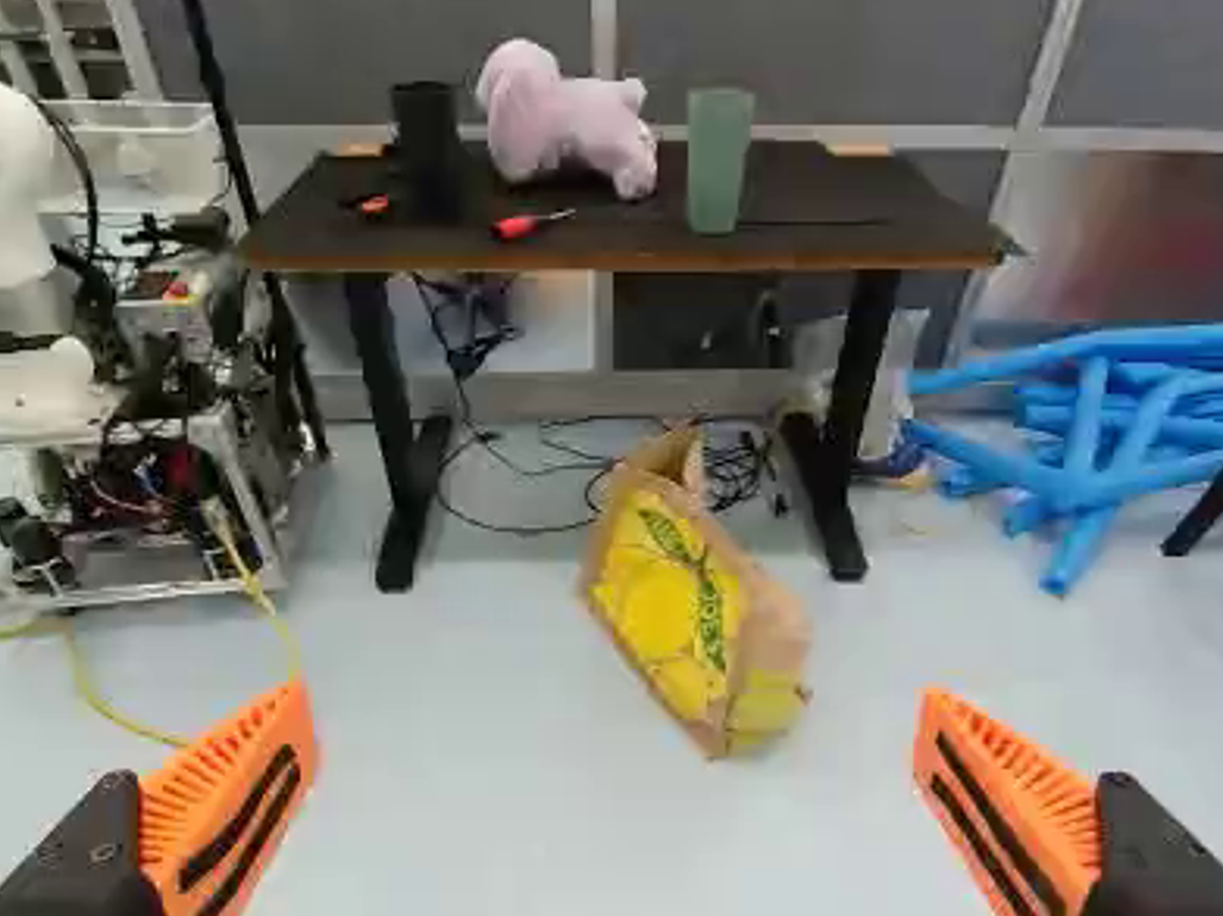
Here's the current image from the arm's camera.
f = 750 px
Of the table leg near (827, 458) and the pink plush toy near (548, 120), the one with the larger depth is the table leg.
